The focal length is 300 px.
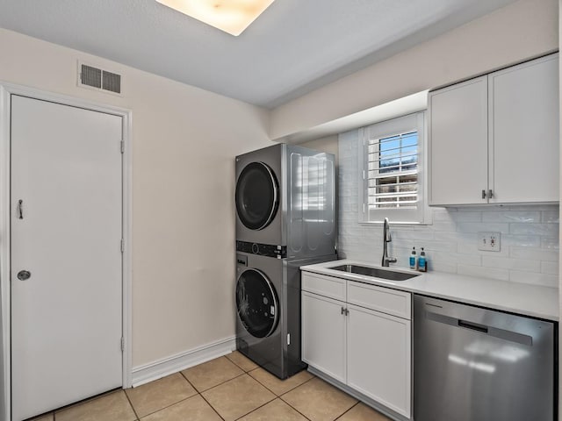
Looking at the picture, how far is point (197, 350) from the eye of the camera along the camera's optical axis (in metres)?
2.74

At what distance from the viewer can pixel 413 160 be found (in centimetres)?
248

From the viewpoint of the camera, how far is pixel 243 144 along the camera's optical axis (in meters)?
3.14

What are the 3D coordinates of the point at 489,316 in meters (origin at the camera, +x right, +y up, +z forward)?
(1.05, -0.53, 1.51)

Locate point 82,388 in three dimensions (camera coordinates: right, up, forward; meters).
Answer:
(-1.45, -1.30, 2.19)

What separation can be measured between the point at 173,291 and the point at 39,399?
3.53 ft

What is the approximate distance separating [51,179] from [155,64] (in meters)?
1.15

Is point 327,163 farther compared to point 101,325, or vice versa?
point 327,163

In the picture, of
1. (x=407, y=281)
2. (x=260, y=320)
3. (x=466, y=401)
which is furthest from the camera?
(x=260, y=320)

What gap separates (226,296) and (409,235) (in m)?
1.81

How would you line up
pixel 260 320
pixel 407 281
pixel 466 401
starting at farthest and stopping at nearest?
pixel 260 320 > pixel 407 281 > pixel 466 401

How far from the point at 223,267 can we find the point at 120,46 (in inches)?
78.5

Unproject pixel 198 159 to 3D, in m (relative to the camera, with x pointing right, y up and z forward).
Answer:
(-0.77, 0.48, 2.80)

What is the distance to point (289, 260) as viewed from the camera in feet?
8.21

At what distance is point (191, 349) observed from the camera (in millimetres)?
2711

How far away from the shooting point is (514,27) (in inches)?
65.4

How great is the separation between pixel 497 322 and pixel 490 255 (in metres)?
0.70

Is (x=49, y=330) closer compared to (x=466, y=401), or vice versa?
(x=466, y=401)

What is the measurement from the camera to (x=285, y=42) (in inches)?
80.0

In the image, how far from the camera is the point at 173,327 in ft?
8.55

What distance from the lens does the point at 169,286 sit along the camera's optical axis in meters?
2.60

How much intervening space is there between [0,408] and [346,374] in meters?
2.27
